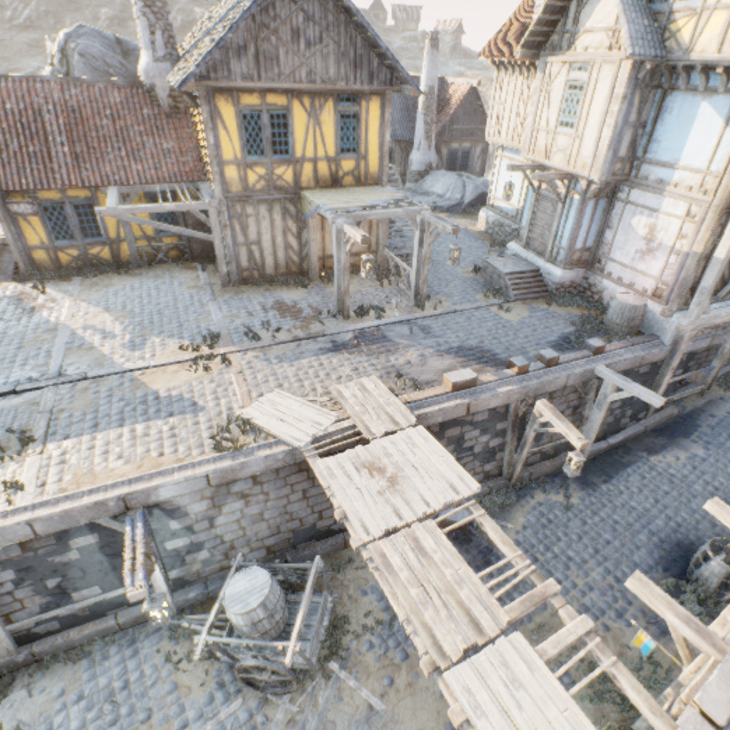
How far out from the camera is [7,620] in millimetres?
8482

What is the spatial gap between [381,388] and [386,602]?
4.83 m

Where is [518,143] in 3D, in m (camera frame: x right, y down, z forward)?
(6.25, -8.96, 18.16)

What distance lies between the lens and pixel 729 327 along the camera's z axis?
1387 centimetres

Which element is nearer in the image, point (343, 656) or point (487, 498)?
point (343, 656)

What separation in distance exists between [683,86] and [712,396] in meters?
9.81

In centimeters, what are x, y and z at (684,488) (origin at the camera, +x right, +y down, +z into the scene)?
(927, 360, 1247)

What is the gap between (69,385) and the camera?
11013 millimetres

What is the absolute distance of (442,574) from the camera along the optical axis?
22.0 feet

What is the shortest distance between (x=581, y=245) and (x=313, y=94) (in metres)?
9.87

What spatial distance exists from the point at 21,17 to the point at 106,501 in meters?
77.2

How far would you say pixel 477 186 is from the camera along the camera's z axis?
2501 centimetres

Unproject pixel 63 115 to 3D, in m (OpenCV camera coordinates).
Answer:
(-9.80, -8.13, 15.31)

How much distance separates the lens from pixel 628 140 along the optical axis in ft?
42.1

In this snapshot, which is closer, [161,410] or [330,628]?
[330,628]

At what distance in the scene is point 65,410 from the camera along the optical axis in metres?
10.2

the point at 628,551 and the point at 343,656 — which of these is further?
the point at 628,551

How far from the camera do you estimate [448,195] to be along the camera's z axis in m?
25.6

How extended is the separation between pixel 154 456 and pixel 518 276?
1277cm

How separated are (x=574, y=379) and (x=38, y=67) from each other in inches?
2569

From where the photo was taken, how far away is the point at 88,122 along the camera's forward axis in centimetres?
1567

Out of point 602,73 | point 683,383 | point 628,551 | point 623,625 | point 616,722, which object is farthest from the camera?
point 683,383

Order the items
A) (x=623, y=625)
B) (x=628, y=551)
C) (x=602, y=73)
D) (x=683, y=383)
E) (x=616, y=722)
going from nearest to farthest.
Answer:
1. (x=616, y=722)
2. (x=623, y=625)
3. (x=628, y=551)
4. (x=602, y=73)
5. (x=683, y=383)
